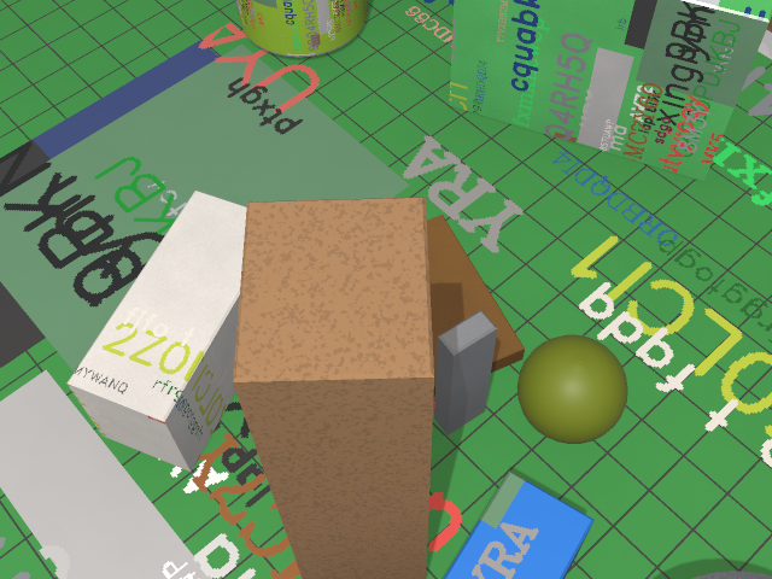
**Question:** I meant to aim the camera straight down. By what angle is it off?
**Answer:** About 33 deg

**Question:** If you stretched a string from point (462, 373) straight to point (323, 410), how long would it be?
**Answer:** About 4.6 in

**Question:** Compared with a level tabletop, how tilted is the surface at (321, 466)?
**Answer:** About 90 deg

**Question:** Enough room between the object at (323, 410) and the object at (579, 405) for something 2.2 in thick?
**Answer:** No

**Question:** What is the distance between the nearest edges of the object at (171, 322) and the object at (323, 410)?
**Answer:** About 1.5 in

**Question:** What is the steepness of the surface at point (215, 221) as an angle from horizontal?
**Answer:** About 0 deg

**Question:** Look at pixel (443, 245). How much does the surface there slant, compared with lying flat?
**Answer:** About 0 deg

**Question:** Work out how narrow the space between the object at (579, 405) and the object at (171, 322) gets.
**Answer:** About 4.0 in

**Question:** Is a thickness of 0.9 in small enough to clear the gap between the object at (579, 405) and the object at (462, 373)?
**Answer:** No

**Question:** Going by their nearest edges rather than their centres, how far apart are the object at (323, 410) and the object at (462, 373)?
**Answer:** About 0.5 in

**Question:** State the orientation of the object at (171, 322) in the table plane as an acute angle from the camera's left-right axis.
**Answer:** About 67 deg

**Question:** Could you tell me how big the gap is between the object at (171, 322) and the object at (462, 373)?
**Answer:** About 3.0 in

